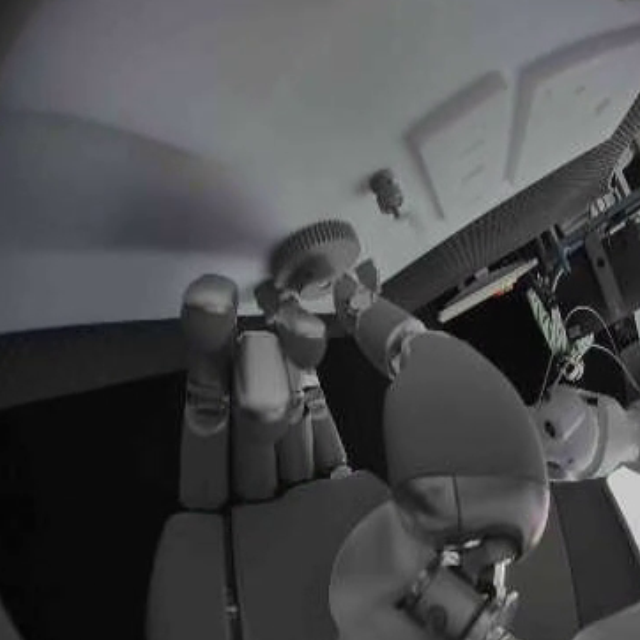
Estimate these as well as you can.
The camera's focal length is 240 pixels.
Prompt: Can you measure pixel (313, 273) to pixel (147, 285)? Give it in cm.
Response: Best guess: 9.4 cm.

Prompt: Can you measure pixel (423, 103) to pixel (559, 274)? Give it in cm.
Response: Best guess: 120.8 cm.

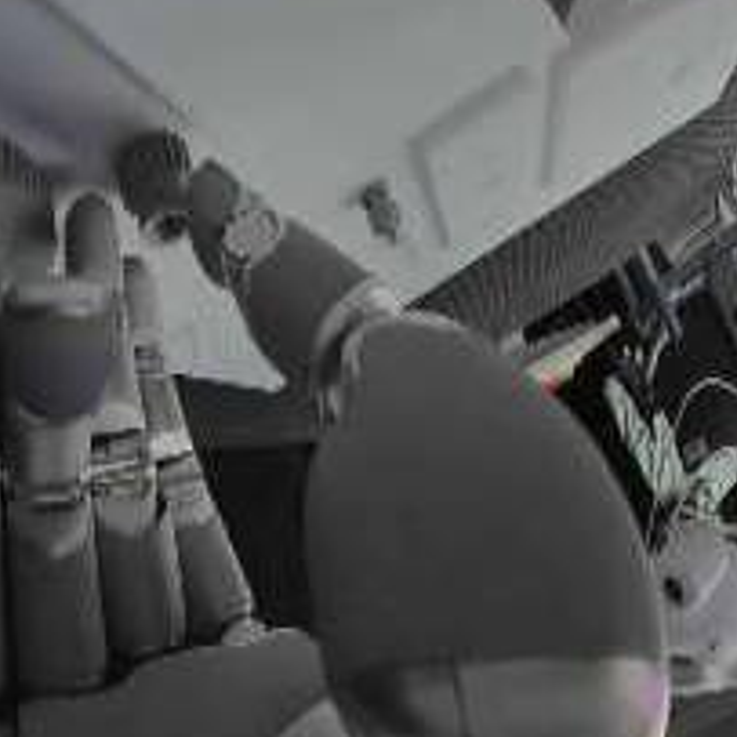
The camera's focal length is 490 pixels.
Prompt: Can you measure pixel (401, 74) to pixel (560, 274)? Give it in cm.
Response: Best guess: 43.9 cm.

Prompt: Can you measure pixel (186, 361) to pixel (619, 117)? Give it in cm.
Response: Best guess: 26.0 cm.

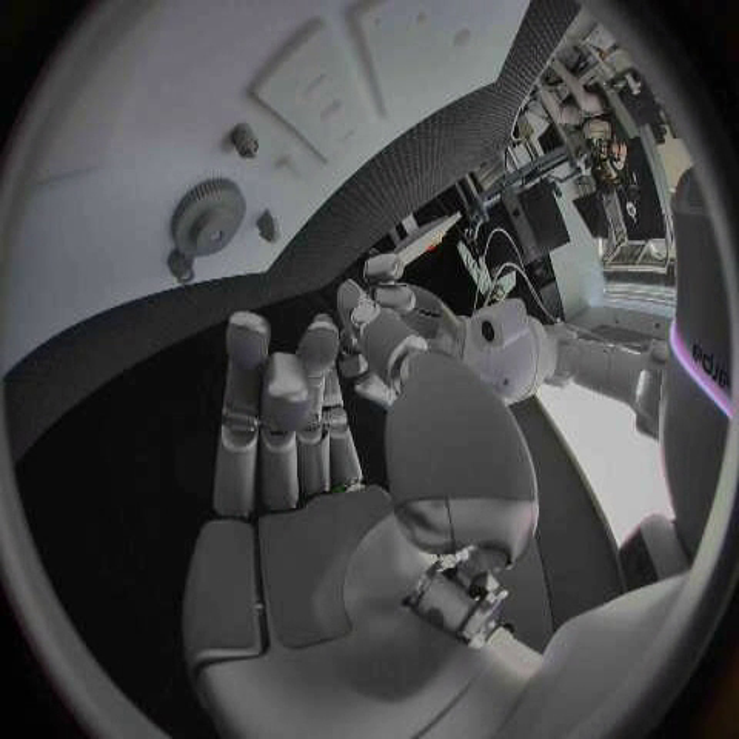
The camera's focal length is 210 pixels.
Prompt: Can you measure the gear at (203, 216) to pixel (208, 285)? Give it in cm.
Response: Best guess: 12.9 cm.

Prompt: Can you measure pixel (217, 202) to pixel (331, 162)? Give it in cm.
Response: Best guess: 12.0 cm.

